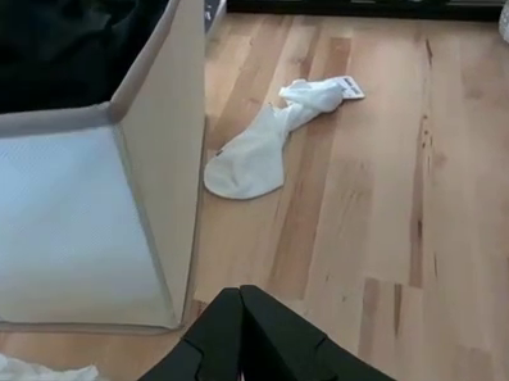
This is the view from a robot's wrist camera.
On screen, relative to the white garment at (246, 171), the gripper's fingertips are lower.
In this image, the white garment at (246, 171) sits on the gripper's right.
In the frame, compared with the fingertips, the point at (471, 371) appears lower.
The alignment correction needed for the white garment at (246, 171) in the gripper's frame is 4.2 centimetres right and 3.3 centimetres down.
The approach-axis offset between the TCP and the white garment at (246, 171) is 34.3 centimetres.
